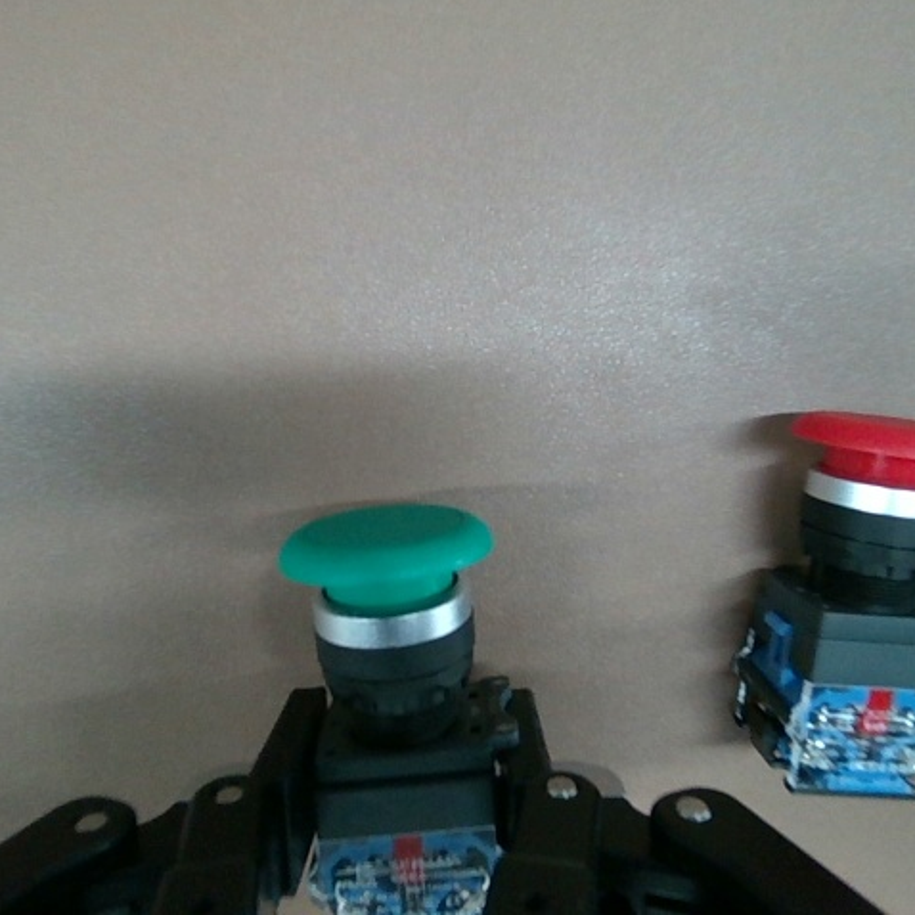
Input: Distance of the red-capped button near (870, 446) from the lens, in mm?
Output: 141 mm
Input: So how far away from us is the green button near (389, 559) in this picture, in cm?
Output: 12 cm
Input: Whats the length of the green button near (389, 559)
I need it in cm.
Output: 4 cm
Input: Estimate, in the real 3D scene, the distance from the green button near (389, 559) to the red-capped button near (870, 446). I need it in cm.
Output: 9 cm
